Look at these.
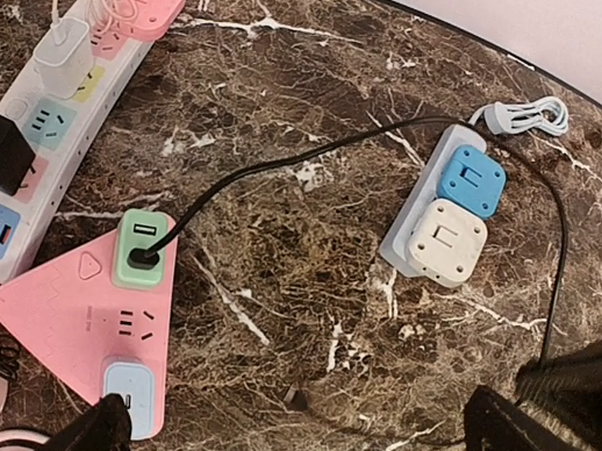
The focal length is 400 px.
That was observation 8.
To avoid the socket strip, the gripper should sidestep right.
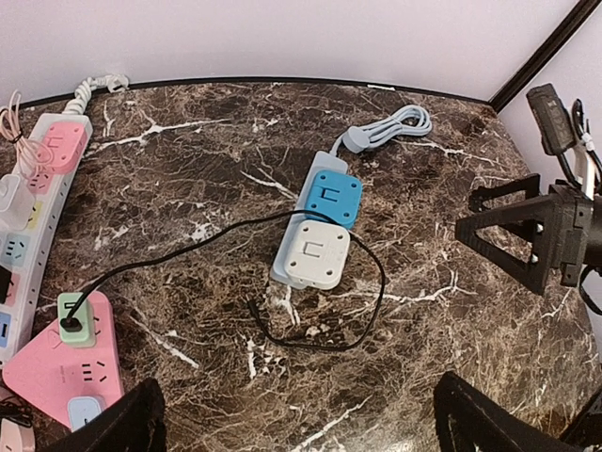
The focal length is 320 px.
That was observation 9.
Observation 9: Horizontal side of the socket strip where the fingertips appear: right
